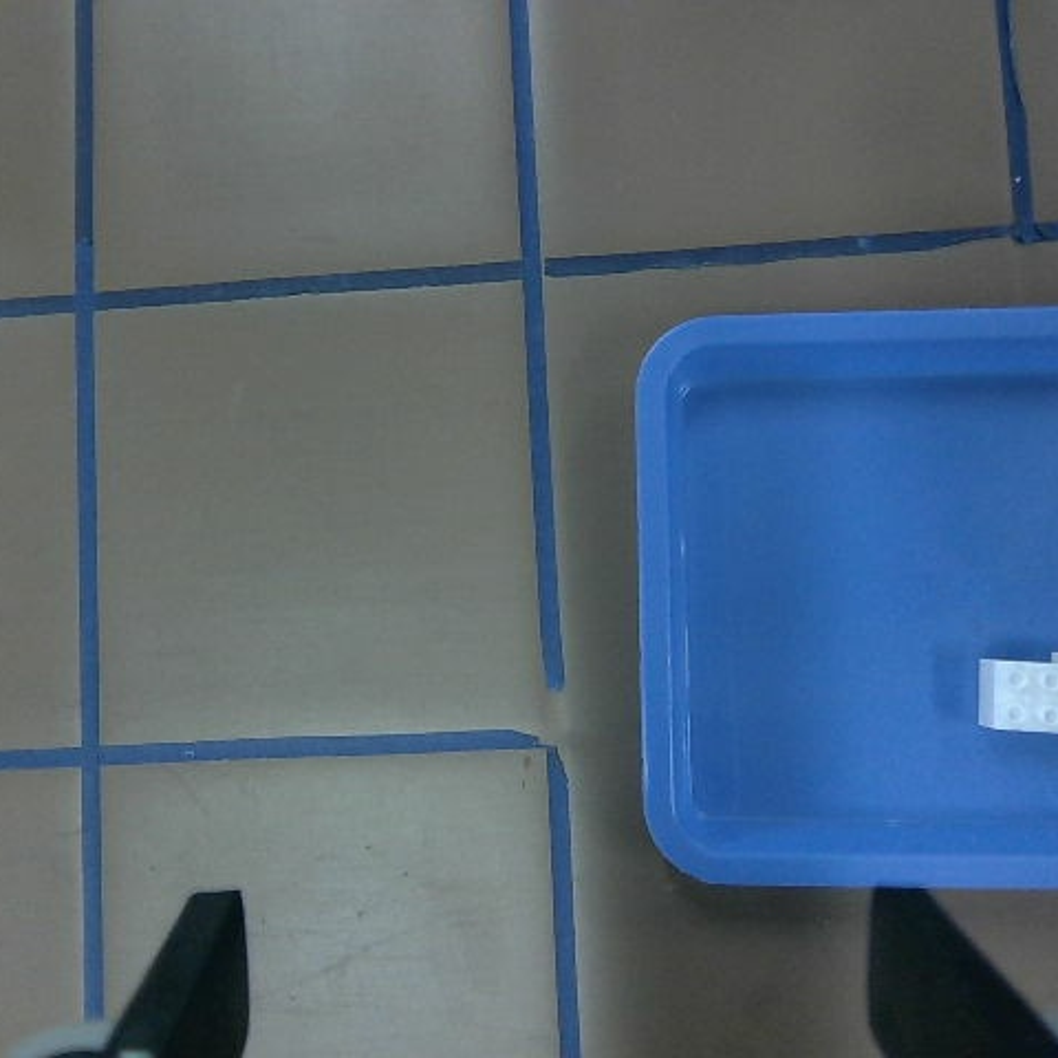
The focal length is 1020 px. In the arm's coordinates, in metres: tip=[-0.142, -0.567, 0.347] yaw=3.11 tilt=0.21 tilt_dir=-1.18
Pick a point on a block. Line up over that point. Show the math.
Block: pixel (1019, 693)
Where the gripper would land: (571, 705)
Error right in the picture: about 0.207 m
Error up in the picture: about 0.007 m
Picture right, in the arm's axes = (cos(yaw), sin(yaw)) = (cos(3.11), sin(3.11)) = (-1.000, 0.032)
Picture up, in the arm's axes = (-sin(yaw), cos(yaw)) = (-0.032, -1.000)
Move = error right * picture right + error up * picture up = 0.207 * (-1.000, 0.032) + 0.007 * (-0.032, -1.000) = (-0.207, 0.000) m
Target = tip + move = (-0.142, -0.567) + (-0.207, 0.000) = (-0.349, -0.567) m
Length of the move = sqrt((-0.207)^2 + 0.000^2) = 0.207 m
Lined up to begin with (within 0.02 m)? 0.207 >= 0.02, so no
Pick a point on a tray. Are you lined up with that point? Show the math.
Tray: pixel (891, 497)
Where the gripper would land: (571, 705)
Error right in the picture: about 0.159 m
Error up in the picture: about 0.101 m
Picture right, in the arm's axes = (cos(yaw), sin(yaw)) = (cos(3.11), sin(3.11)) = (-1.000, 0.032)
Picture up, in the arm's axes = (-sin(yaw), cos(yaw)) = (-0.032, -1.000)
Move = error right * picture right + error up * picture up = 0.159 * (-1.000, 0.032) + 0.101 * (-0.032, -1.000) = (-0.162, -0.096) m
Target = tip + move = (-0.142, -0.567) + (-0.162, -0.096) = (-0.304, -0.663) m
Length of the move = sqrt((-0.162)^2 + (-0.096)^2) = 0.188 m
Lined up (within 0.02 m)? 0.188 >= 0.02, so no
